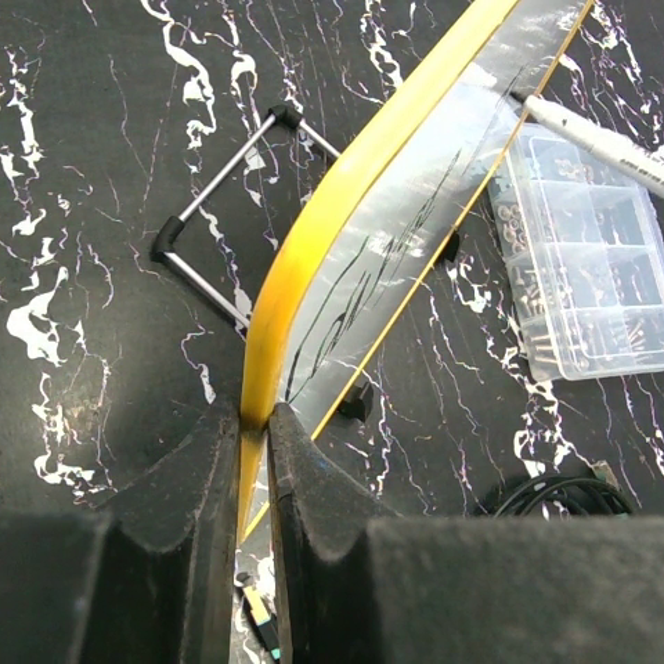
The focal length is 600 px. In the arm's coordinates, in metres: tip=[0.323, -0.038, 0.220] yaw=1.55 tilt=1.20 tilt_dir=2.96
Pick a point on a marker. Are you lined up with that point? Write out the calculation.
Marker: pixel (612, 148)
Spot straight below the gripper: (120, 467)
Offset right in the picture: about 0.130 m
Offset up in the picture: about 0.100 m
Picture right, in the arm's axes = (cos(yaw), sin(yaw)) = (cos(1.55), sin(1.55)) = (0.021, 1.000)
Picture up, in the arm's axes = (-sin(yaw), cos(yaw)) = (-1.000, 0.021)
Move = offset right * picture right + offset up * picture up = 0.130 * (0.021, 1.000) + 0.100 * (-1.000, 0.021) = (-0.097, 0.132) m
Target = tip + move = (0.323, -0.038) + (-0.097, 0.132) = (0.226, 0.094) m
Distance to move = sqrt((-0.097)^2 + 0.132^2) = 0.164 m
Lined up (within 0.02 m)? 0.164 >= 0.02, so no
